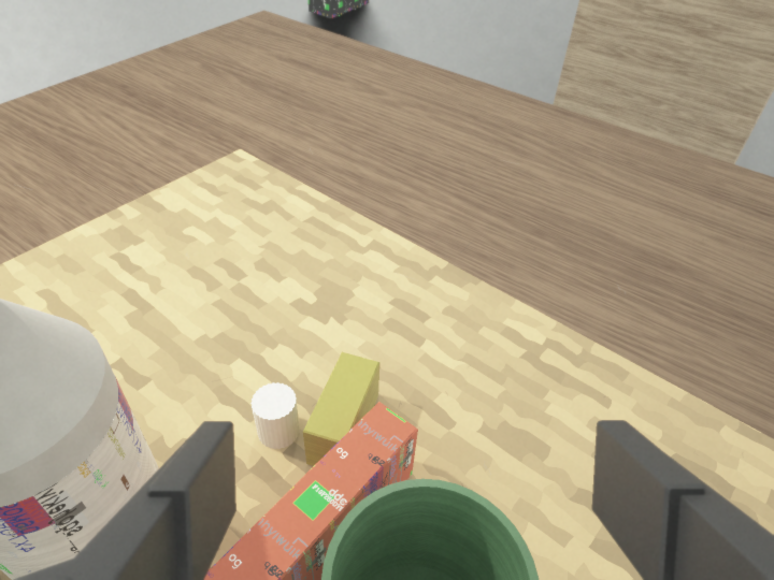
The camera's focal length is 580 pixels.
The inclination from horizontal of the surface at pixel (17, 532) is 90 degrees.
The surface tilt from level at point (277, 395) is 0 degrees.
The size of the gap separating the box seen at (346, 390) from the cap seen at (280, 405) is 0.4 inches.
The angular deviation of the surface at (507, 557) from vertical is 0 degrees.
